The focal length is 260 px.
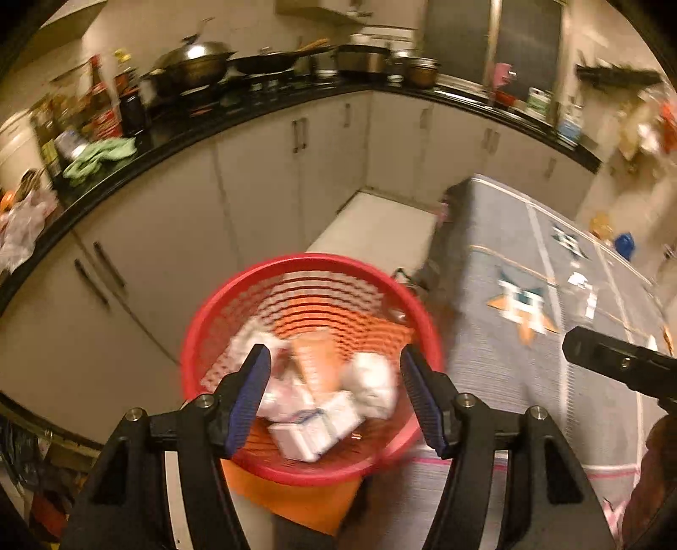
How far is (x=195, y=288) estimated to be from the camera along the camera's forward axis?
67.8 centimetres

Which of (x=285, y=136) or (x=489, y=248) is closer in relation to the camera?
(x=489, y=248)

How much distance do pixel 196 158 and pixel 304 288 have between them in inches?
19.21

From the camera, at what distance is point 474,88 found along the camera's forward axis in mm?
1290

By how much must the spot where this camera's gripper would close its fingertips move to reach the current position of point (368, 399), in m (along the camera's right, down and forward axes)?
(0.030, 0.075, 0.093)

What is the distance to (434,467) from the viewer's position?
0.14 m

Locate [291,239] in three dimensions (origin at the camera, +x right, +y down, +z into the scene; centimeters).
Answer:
(-19.7, -18.7, 113.5)

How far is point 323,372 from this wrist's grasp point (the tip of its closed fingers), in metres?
0.14

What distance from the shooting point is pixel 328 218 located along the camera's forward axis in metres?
1.42

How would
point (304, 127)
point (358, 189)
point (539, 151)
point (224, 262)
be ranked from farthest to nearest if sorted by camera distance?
point (358, 189)
point (539, 151)
point (304, 127)
point (224, 262)

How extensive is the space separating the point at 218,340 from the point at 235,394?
0.17 meters

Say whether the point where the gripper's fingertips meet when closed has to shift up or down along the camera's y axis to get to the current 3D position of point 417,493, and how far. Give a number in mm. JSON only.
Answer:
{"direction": "down", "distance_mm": 107}

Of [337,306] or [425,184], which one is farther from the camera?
[425,184]

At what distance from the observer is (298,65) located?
120.6 centimetres

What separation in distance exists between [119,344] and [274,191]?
706 mm

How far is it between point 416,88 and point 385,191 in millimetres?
760

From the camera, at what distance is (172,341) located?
643 millimetres

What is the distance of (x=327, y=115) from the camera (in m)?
0.96

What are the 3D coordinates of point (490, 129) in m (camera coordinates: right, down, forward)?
(0.844, -0.833, 1.058)

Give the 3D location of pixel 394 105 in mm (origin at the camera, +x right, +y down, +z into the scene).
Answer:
(338, -1017, 1228)

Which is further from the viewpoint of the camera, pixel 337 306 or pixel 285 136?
pixel 285 136

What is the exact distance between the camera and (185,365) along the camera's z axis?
0.17 meters

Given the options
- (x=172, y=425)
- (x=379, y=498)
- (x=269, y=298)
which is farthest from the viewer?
(x=269, y=298)

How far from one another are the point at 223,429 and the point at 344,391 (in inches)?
7.39

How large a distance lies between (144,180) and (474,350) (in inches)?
24.60

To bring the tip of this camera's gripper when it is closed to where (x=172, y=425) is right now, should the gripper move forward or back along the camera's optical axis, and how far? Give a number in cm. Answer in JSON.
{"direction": "back", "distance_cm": 6.8}

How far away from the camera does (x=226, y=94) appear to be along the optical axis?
0.74 m
